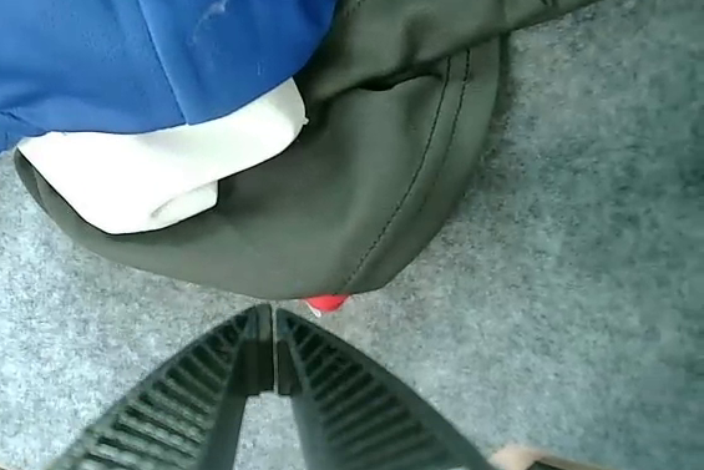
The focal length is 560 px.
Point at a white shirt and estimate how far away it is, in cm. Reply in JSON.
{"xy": [170, 168], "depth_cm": 18.0}
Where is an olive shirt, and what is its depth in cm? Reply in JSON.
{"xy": [380, 163], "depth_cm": 17.9}
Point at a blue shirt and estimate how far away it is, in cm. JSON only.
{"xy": [95, 13], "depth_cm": 13.8}
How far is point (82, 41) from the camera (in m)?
0.141
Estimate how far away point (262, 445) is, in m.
0.238
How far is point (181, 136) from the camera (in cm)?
17.5
